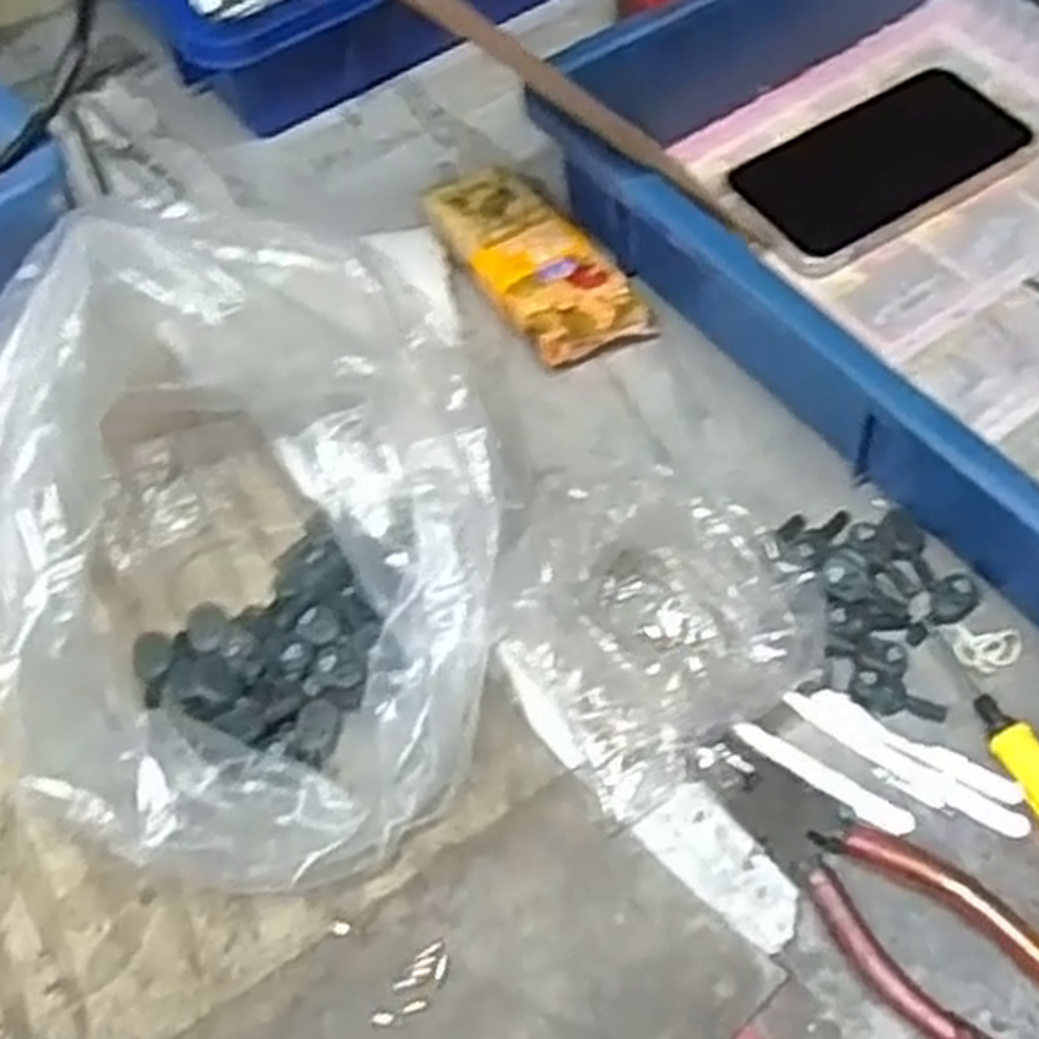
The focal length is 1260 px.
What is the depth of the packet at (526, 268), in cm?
56.1
